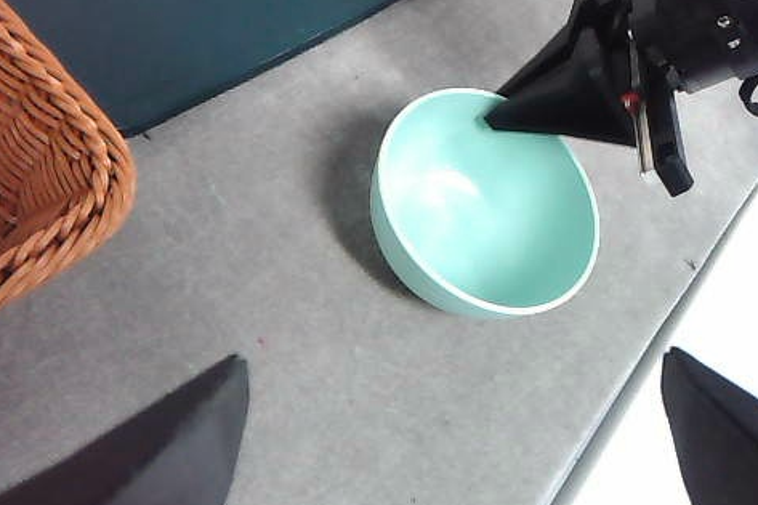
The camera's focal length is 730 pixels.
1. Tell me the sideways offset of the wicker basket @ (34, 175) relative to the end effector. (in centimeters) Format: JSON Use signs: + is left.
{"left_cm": 16.2}
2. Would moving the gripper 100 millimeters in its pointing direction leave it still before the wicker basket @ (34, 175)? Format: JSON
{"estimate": true}
